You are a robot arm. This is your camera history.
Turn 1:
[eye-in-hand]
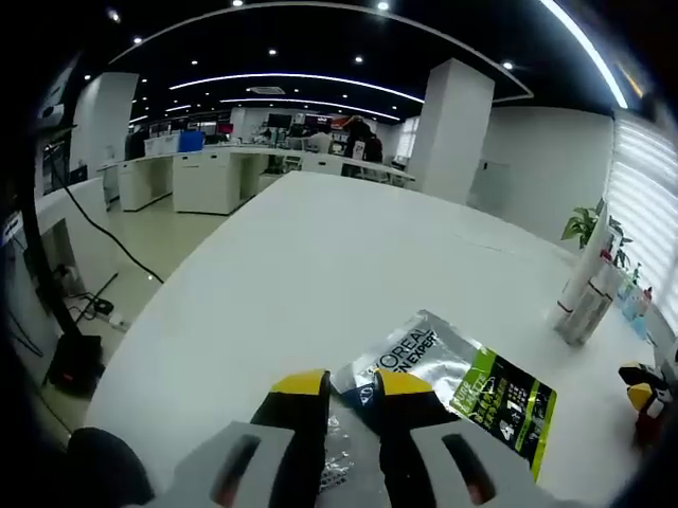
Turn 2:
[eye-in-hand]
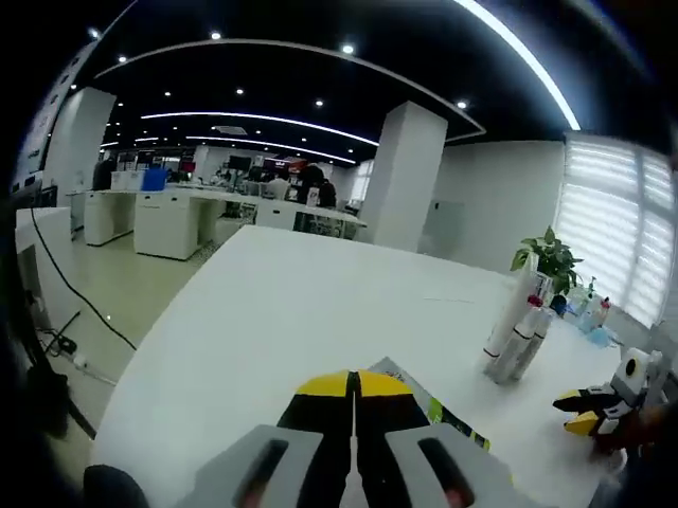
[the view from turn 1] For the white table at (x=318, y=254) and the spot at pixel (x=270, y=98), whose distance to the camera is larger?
The spot at pixel (x=270, y=98)
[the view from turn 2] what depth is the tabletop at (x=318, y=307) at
14.3 in
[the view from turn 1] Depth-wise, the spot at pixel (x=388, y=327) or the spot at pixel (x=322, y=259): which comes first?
The spot at pixel (x=388, y=327)
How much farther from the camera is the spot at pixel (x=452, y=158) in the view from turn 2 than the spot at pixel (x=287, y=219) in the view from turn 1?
114.3 in
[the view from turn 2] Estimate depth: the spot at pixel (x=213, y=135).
159.9 in
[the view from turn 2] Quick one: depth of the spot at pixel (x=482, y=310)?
20.7 in
